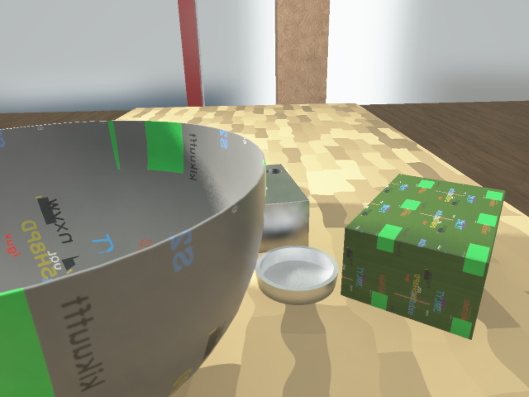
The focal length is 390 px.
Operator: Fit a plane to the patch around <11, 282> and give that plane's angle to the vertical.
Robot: 44°
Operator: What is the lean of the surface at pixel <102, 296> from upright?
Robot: 1°
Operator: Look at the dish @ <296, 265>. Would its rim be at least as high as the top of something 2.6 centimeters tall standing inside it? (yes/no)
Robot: no
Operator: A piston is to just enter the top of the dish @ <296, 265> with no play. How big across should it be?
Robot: 6.0 centimeters
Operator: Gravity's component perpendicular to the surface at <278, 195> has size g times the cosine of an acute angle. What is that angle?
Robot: 0°
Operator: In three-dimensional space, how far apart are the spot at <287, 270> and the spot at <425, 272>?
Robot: 11.8 centimeters
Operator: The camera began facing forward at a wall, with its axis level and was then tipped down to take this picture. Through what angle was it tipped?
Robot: 22°
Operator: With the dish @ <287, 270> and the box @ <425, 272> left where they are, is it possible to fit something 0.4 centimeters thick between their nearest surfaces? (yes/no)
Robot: yes
